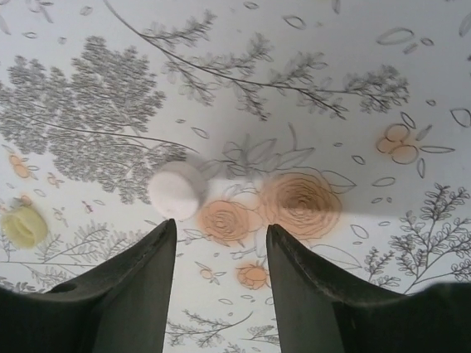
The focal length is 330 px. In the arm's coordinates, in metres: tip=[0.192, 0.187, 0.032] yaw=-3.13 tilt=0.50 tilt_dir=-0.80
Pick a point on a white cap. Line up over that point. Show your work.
White cap: at (175, 191)
Spot straight below the gripper: (238, 202)
Offset right in the picture ≈ -0.029 m
Offset up in the picture ≈ 0.007 m
Picture right, in the arm's axes = (cos(yaw), sin(yaw)) = (cos(-3.13), sin(-3.13)) = (-1.000, -0.012)
Picture up, in the arm's axes = (-sin(yaw), cos(yaw)) = (0.012, -1.000)
Move = offset right × picture right + offset up × picture up = -0.029 × (-1.000, -0.012) + 0.007 × (0.012, -1.000) = (0.029, -0.007) m
Target = tip + move = (0.192, 0.187) + (0.029, -0.007) = (0.221, 0.180) m
Length of the move = √(0.029² + (-0.007)²) = 0.030 m
Already lined up (within 0.02 m)? 0.030 ≥ 0.02, so no
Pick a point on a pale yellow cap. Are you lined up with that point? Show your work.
Pale yellow cap: at (24, 228)
Spot straight below the gripper: (238, 202)
Offset right in the picture ≈ -0.162 m
Offset up in the picture ≈ -0.056 m
Picture right, in the arm's axes = (cos(yaw), sin(yaw)) = (cos(-3.13), sin(-3.13)) = (-1.000, -0.012)
Picture up, in the arm's axes = (-sin(yaw), cos(yaw)) = (0.012, -1.000)
Move = offset right × picture right + offset up × picture up = -0.162 × (-1.000, -0.012) + (-0.056) × (0.012, -1.000) = (0.161, 0.058) m
Target = tip + move = (0.192, 0.187) + (0.161, 0.058) = (0.353, 0.245) m
Length of the move = √(0.161² + 0.058²) = 0.171 m
Lined up (within 0.02 m)? 0.171 ≥ 0.02, so no
